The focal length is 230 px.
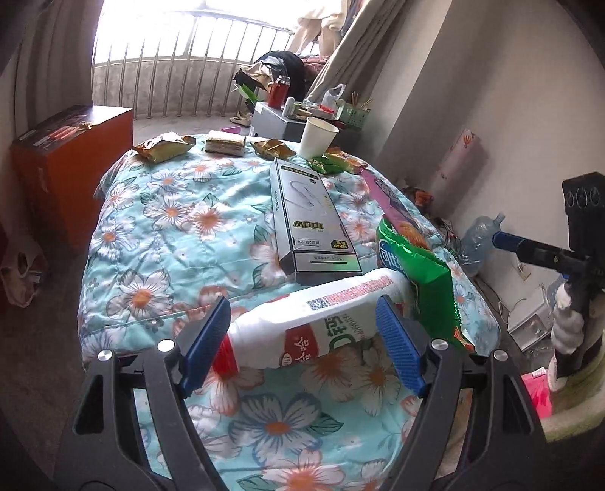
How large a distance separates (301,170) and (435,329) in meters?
0.299

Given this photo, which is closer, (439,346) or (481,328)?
(439,346)

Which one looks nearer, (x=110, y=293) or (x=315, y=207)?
(x=110, y=293)

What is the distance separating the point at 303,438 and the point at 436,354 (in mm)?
147

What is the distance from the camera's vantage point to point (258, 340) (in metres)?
0.150

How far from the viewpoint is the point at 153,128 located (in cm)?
142.7

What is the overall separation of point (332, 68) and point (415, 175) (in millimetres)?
1112

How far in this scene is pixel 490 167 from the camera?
48.94 inches

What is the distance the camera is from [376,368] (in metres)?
0.202

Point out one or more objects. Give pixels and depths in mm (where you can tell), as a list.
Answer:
- white bottle (314, 321): 166 mm
- clear water jug (480, 242)
- paper cup (318, 138): 444 mm
- grey nightstand (272, 121): 1072 mm
- floral quilt (170, 227): 238 mm
- silver box (310, 223): 280 mm

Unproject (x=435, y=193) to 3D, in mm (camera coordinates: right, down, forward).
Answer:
(959, -338, 1477)

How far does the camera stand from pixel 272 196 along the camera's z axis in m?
0.322

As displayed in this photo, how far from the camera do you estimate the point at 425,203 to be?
139.0cm

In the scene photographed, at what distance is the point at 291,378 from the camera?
17.6 centimetres

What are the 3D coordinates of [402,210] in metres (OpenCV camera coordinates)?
(0.136, -0.041, 0.302)

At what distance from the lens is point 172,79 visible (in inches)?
56.74

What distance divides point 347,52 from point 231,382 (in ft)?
5.297

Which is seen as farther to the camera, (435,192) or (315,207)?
(435,192)
